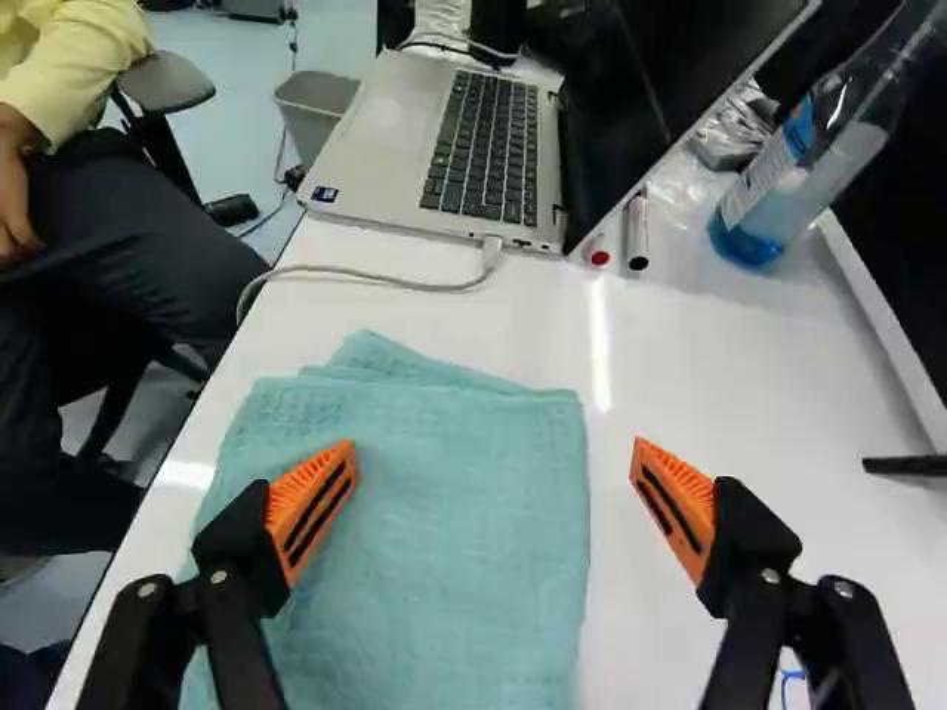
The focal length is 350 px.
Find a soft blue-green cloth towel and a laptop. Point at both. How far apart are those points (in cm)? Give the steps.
Soft blue-green cloth towel: pixel (438, 599), depth ≈ 15.5 cm
Laptop: pixel (449, 148), depth ≈ 35.4 cm
Difference across the image ≈ 32.3 cm
Depth difference = 35.4 − 15.5 = 19.9 cm
Straight-line distance = √(difference across the image² + depth difference²) = √(32.3² + 19.9²) = 37.9 cm
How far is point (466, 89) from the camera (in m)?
0.43
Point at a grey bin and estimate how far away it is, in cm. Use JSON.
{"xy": [314, 99], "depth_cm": 117.3}
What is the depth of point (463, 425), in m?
0.20
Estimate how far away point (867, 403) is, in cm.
28.0
